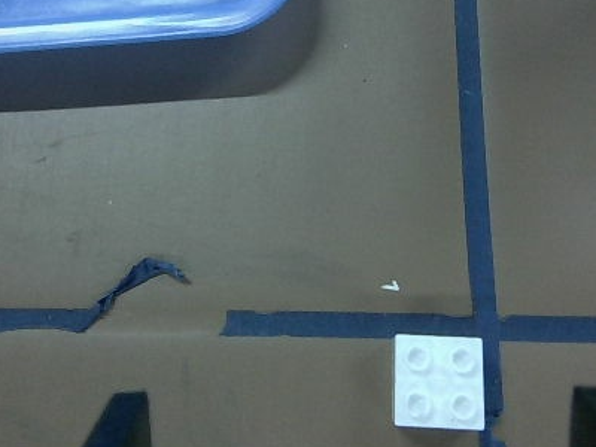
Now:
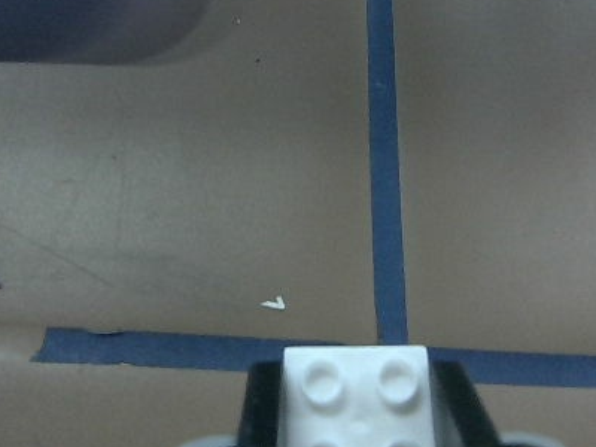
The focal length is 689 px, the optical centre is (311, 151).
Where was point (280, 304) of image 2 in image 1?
[395, 287]
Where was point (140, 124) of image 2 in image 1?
[275, 146]
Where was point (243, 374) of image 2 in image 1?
[371, 340]
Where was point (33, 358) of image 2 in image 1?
[220, 333]
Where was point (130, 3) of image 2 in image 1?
[256, 39]
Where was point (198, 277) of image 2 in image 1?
[332, 268]
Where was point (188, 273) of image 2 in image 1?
[324, 265]
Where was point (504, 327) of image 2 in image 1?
[576, 297]
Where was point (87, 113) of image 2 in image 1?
[234, 140]
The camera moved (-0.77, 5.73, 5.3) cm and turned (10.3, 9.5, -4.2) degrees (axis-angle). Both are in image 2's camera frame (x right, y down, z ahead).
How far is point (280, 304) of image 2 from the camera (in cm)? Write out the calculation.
In image 1: (395, 287)
Lens distortion: small
Without the rotation = (395, 287) rotated by (-10.3, -9.5, 4.2) degrees = (266, 423)
Shift in y = 423 − 304 = 119 px
Pixels from centre = 423 − 151 = 272 px
Depth = (focal length × move down − pixels from centre × move ahead) ÷ shift = (689 × 5.73 − 272 × 5.3) ÷ 119 = (3947.97 − 1441.6) ÷ 119 = 2506.37 ÷ 119 = 21.1 cm
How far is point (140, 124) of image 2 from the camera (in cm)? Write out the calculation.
In image 1: (275, 146)
Lens distortion: small
Without the rotation = (275, 146) rotated by (-10.3, -9.5, 4.2) degrees = (153, 265)
Shift in y = 265 − 124 = 141 px
Pixels from centre = 265 − 151 = 114 px
Depth = (focal length × move down − pixels from centre × move ahead) ÷ shift = (689 × 5.73 − 114 × 5.3) ÷ 141 = (3947.97 − 604.2) ÷ 141 = 3343.77 ÷ 141 = 23.7 cm
